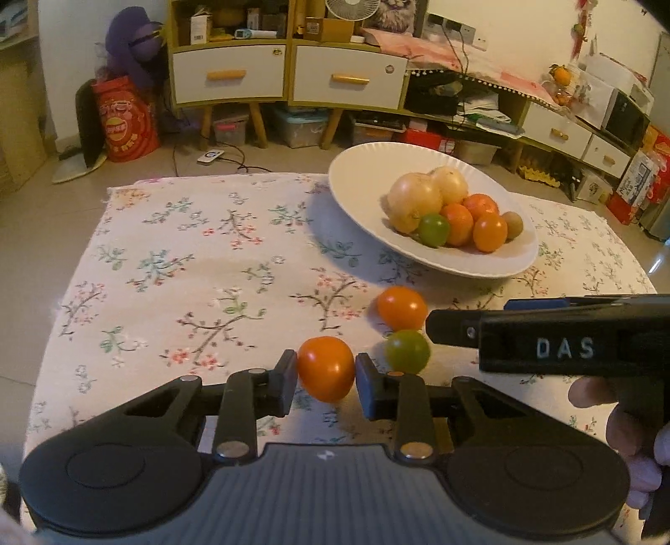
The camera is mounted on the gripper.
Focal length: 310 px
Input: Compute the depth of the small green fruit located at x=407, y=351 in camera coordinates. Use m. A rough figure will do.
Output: approximately 0.18 m
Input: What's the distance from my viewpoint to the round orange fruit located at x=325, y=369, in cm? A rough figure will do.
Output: approximately 14 cm
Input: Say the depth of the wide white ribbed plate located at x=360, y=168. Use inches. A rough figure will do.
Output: approximately 12 in
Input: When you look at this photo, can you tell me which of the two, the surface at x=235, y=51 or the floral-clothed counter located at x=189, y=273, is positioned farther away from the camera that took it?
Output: the surface at x=235, y=51
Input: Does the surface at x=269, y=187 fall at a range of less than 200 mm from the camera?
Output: no
